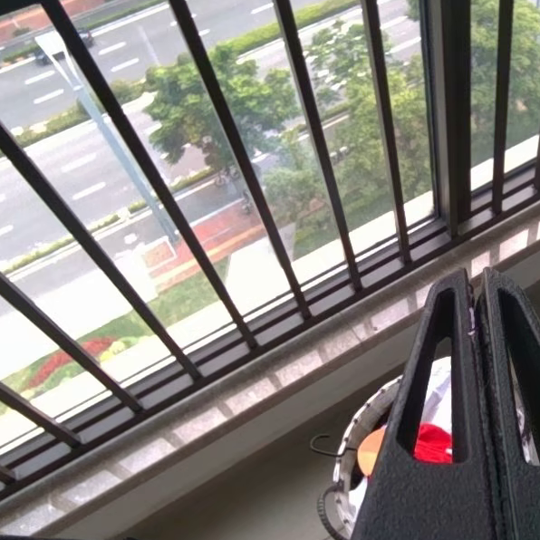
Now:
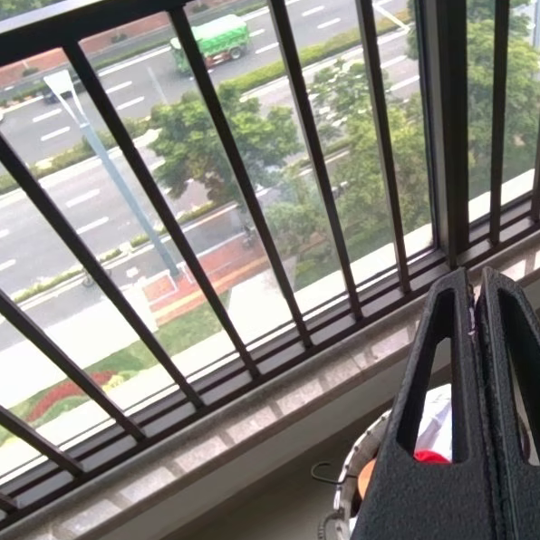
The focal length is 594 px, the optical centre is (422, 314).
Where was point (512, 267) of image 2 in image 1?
[514, 237]
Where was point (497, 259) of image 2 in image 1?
[499, 228]
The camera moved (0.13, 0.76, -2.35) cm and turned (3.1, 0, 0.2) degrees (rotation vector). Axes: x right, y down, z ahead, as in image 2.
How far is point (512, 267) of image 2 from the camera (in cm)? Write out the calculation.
In image 1: (514, 237)
Lens distortion: small
Without the rotation = (514, 237) rotated by (-3.1, 0, -0.2) degrees = (513, 269)
Shift in y = 269 - 267 = 2 px, too small to triangulate
Estimated depth: about 143.3 cm
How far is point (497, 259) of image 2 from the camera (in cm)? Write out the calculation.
In image 1: (499, 228)
Lens distortion: small
Without the rotation = (499, 228) rotated by (-3.1, 0, -0.2) degrees = (498, 260)
Shift in x = 498 - 497 = 1 px, too small to triangulate
Estimated depth: about 144.3 cm
